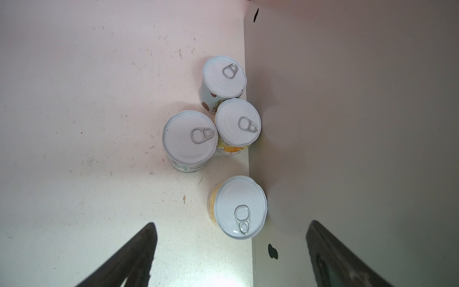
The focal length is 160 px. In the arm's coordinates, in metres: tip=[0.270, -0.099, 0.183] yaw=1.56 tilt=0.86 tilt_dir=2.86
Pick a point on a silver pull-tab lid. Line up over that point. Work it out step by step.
Silver pull-tab lid: at (208, 132)
Spot straight below the gripper: (195, 215)
Offset right in the image ~ 0.003 m
Offset up in the image ~ 0.105 m
Image right, in the arm's axes = (cos(yaw), sin(yaw)) = (cos(1.56), sin(1.56)) = (0.011, 1.000)
Image up, in the arm's axes = (-sin(yaw), cos(yaw)) = (-1.000, 0.011)
Move = offset right * image right + offset up * image up = 0.003 * (0.011, 1.000) + 0.105 * (-1.000, 0.011) = (-0.105, 0.004) m
New position = tip + move = (0.270, -0.099) + (-0.105, 0.004) = (0.165, -0.095) m
Distance to move = sqrt((-0.105)**2 + 0.004**2) = 0.105 m
Lined up already (within 0.02 m)? 0.105 >= 0.02, so no
